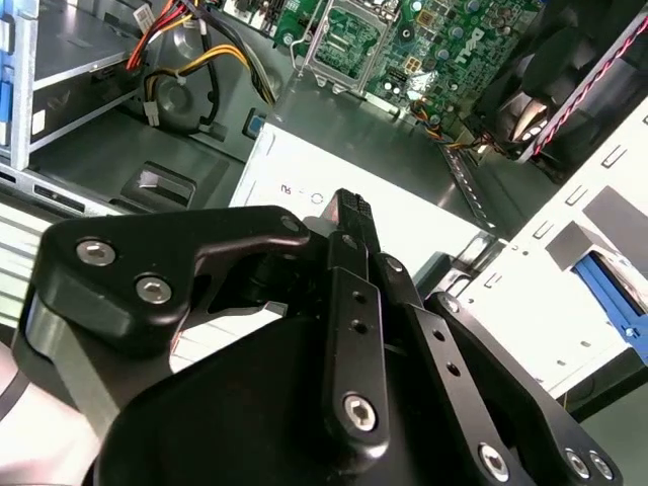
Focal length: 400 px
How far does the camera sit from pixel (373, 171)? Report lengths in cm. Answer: 20.9 centimetres
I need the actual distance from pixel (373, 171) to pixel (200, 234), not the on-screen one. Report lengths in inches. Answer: 5.2 inches
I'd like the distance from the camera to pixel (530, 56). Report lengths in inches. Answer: 9.5 inches
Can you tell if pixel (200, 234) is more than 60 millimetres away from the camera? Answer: yes
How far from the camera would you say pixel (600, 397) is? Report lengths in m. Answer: 1.733 metres
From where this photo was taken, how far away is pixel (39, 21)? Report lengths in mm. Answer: 250 millimetres
